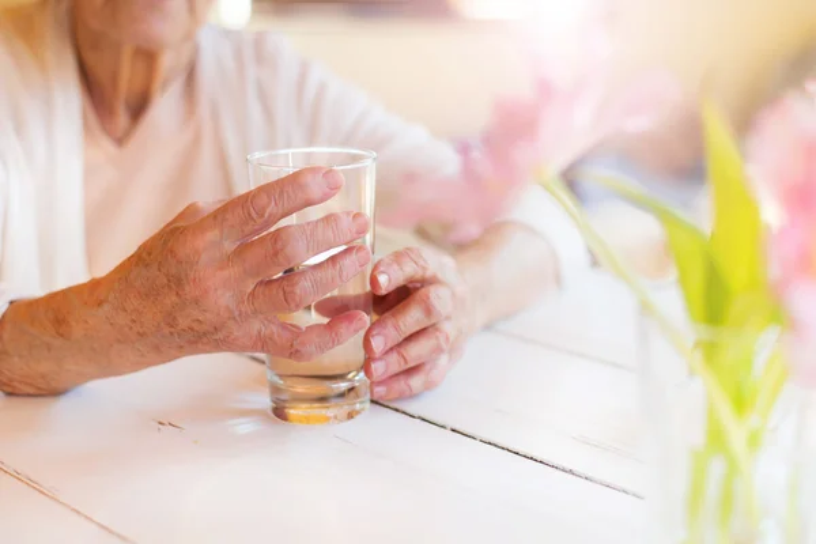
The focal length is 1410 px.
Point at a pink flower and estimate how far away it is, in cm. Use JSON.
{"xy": [531, 143], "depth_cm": 51.7}
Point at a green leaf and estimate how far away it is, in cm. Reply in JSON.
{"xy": [733, 208], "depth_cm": 52.1}
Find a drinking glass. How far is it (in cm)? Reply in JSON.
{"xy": [343, 362], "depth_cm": 72.0}
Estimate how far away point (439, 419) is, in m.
0.729
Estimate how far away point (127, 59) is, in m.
1.020
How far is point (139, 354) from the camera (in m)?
0.717
